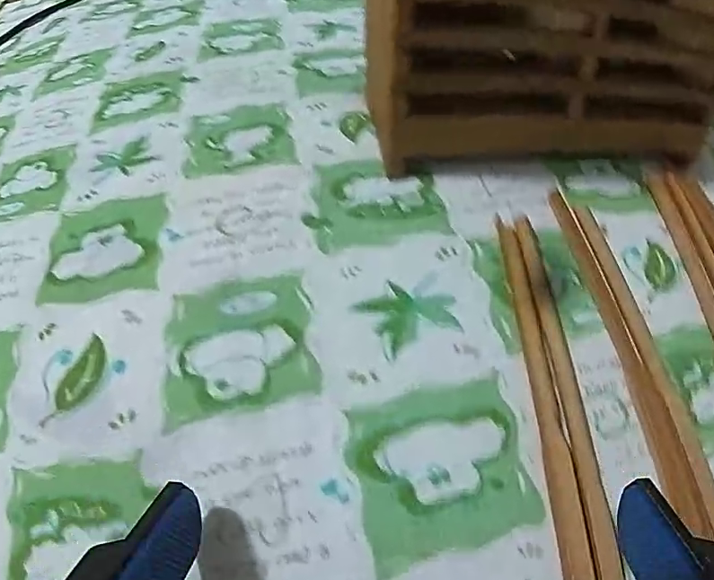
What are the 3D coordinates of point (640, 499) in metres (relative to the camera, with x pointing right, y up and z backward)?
(0.057, -0.042, -0.095)

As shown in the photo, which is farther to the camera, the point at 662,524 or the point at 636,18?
the point at 636,18

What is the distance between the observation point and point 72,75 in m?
0.26

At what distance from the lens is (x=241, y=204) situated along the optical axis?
186mm

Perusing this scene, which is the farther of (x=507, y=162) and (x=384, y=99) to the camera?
(x=507, y=162)

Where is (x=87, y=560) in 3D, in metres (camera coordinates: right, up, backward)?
(-0.048, -0.045, -0.079)

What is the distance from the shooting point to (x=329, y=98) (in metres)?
0.23

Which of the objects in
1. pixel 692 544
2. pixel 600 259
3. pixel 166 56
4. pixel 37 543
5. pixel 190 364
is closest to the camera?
pixel 692 544

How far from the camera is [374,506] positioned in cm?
12.3

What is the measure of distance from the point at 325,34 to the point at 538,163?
141mm

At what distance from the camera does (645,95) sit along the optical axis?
0.18 m

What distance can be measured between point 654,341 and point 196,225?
0.15 m

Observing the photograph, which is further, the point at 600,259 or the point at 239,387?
the point at 600,259

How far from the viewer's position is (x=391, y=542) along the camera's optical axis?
0.12 m

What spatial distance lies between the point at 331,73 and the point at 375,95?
0.161ft

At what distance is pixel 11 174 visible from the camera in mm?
204

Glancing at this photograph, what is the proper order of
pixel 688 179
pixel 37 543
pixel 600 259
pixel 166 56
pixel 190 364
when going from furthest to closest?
pixel 166 56, pixel 688 179, pixel 600 259, pixel 190 364, pixel 37 543

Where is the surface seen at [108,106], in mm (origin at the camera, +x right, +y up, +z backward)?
(-118, 87, -231)

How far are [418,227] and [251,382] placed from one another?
7.6 cm

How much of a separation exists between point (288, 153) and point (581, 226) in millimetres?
110

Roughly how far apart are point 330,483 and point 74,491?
68mm

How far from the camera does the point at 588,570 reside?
110 millimetres

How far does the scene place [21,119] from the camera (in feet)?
0.76
